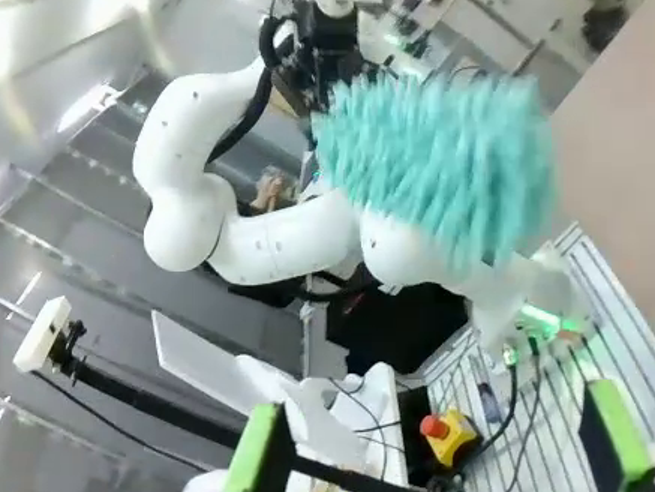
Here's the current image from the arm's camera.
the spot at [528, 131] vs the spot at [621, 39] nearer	The spot at [528, 131].
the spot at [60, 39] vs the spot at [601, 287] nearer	The spot at [601, 287].
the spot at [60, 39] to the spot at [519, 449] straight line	132.0in.
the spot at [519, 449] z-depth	31.9in.
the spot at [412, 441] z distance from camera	40.8in.
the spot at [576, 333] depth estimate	32.0in.
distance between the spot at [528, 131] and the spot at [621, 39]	29.9in.
